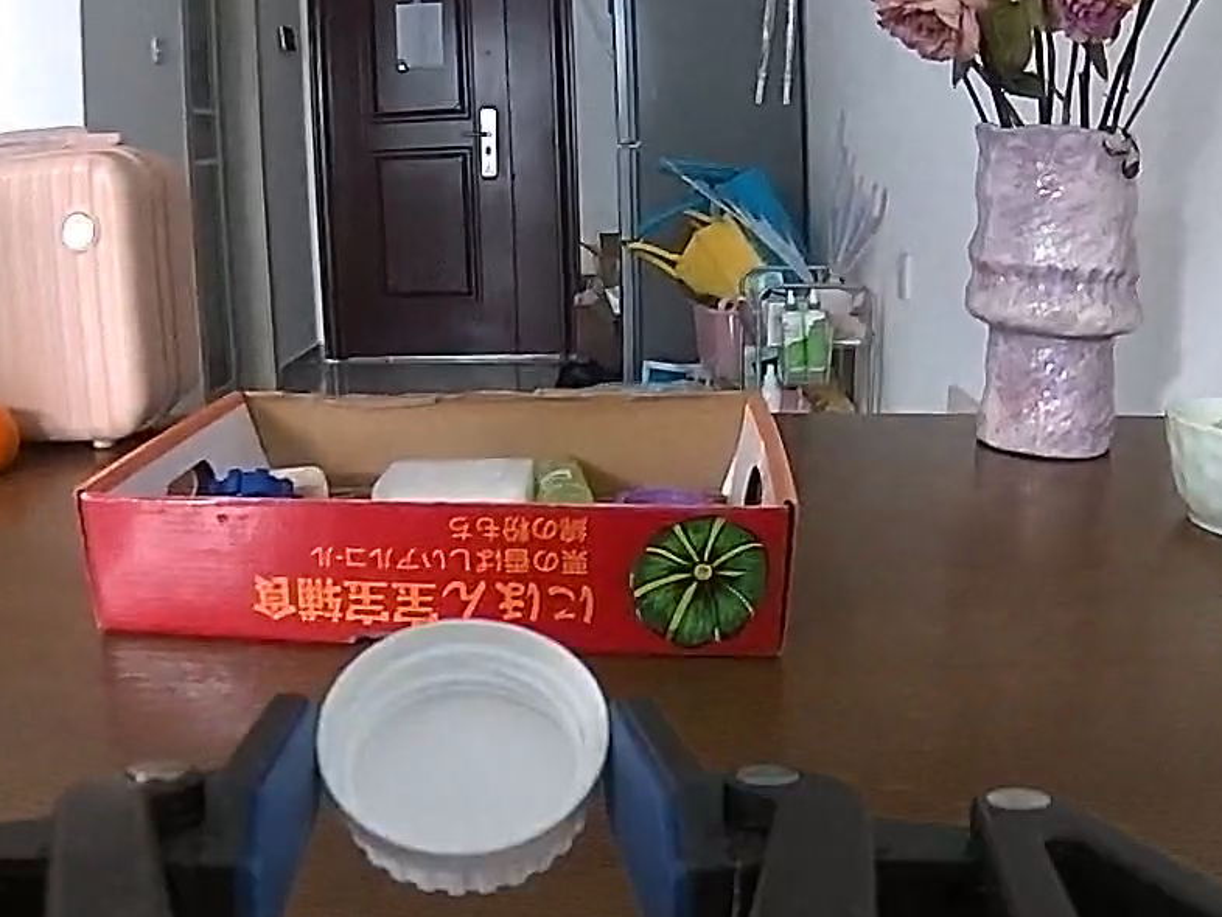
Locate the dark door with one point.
(434, 201)
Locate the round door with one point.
Not in this picture.
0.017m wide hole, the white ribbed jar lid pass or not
No.
